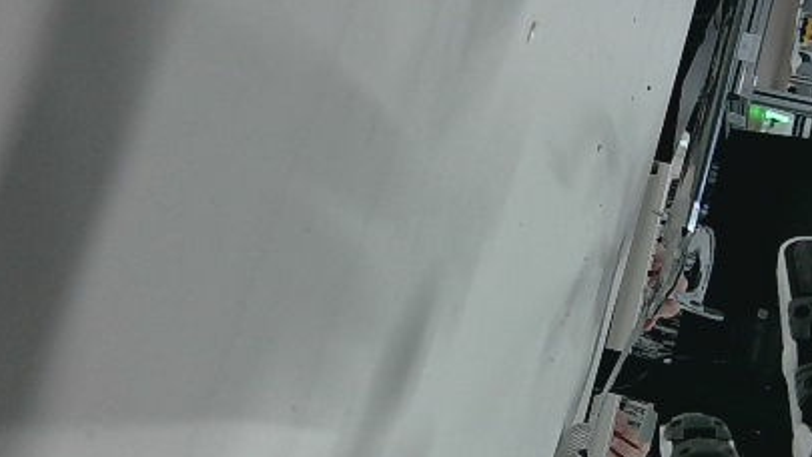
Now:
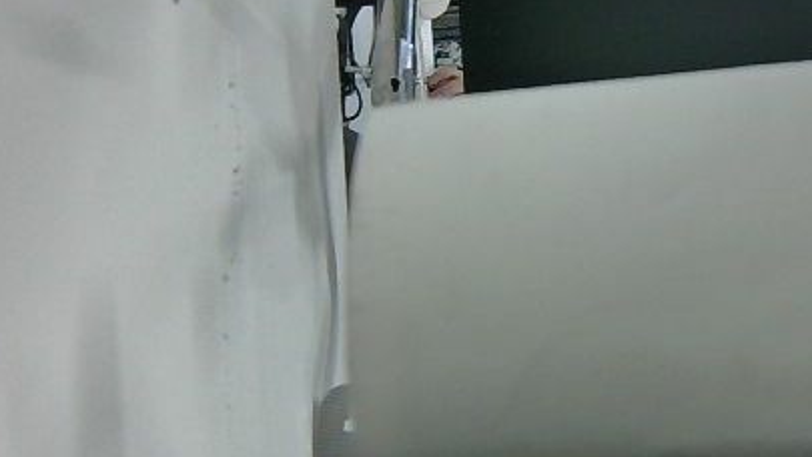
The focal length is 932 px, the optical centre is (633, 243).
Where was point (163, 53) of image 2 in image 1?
[585, 179]
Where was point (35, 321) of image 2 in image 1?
[510, 311]
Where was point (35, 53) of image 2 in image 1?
[553, 171]
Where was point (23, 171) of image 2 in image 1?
[532, 231]
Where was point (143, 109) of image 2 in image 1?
[570, 210]
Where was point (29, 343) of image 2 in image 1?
[505, 321]
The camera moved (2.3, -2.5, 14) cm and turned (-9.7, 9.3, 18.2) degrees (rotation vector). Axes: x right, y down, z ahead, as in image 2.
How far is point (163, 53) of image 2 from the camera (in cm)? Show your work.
Same point in image 1: (585, 179)
Lens distortion: small
With the camera's turn undone = (585, 179) rotated by (9.7, -9.3, -18.2) degrees = (385, 60)
Parallax in x = 385 - 163 = 222 px
Pixels from centre = 385 - 633 = -248 px
Depth = (focal length * move right - pixels from centre * move ahead) / parallax = (932 * 2.3 - (-248) * 14) / 222 = (2143.6 - (-3472)) / 222 = 5615.6 / 222 = 25.3 cm
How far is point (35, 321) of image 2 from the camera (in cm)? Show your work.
Same point in image 1: (510, 311)
Lens distortion: small
With the camera's turn undone = (510, 311) rotated by (9.7, -9.3, -18.2) degrees = (357, 216)
Parallax in x = 357 - 35 = 322 px
Pixels from centre = 357 - 633 = -276 px
Depth = (focal length * move right - pixels from centre * move ahead) / parallax = (932 * 2.3 - (-276) * 14) / 322 = (2143.6 - (-3864)) / 322 = 6007.6 / 322 = 18.7 cm
